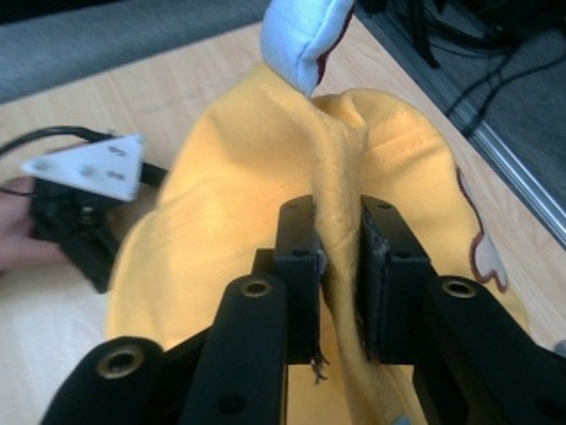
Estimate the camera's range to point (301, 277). 77 mm
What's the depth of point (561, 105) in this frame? 1321 mm
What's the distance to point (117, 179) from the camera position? 281 mm
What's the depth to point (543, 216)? 1106 mm
